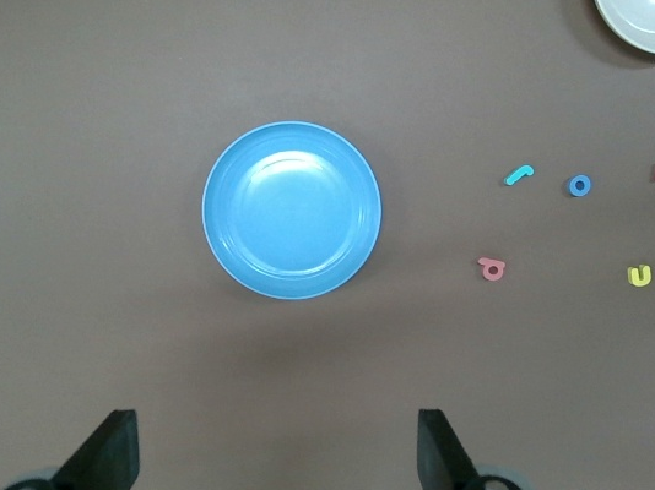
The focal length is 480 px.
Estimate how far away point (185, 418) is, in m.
0.582
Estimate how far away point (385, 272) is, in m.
0.561
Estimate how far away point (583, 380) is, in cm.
58.7
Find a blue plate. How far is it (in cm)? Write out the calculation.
Position in the image: (290, 203)
Edges: (203, 210), (380, 210)
Apparent size = 380 - 203 = 177 px
Actual size ~ 19.7 cm
Depth = focal length * actual size / apparent size = 480 * 19.7 / 177 = 53.4 cm
